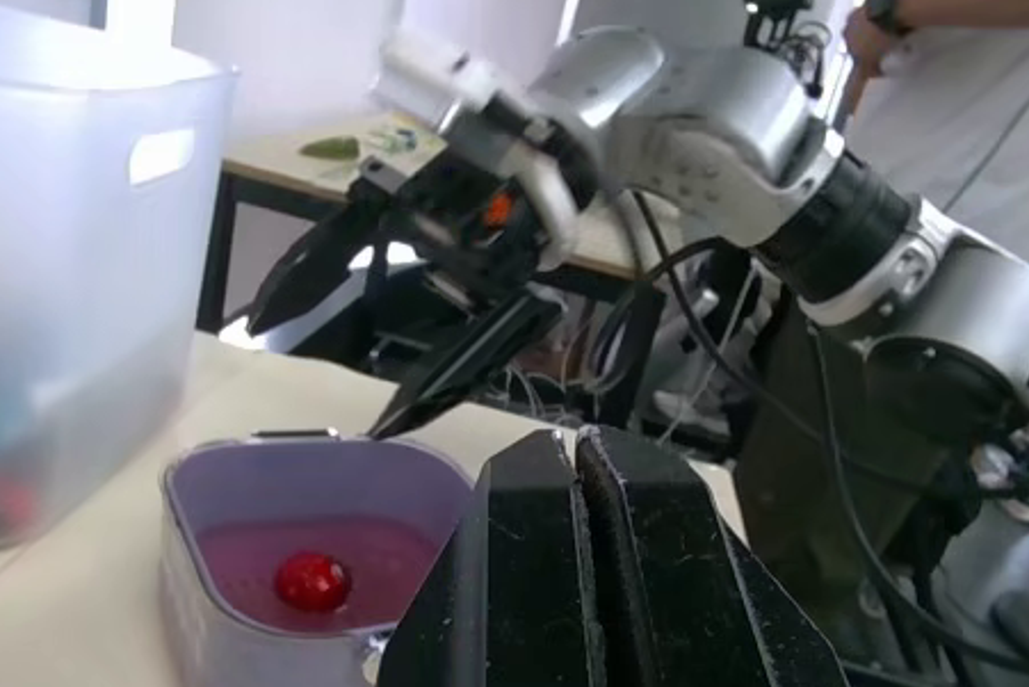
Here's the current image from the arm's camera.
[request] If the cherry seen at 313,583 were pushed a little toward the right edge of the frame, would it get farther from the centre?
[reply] no
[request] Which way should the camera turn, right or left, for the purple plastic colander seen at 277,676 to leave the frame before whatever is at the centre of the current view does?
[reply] right
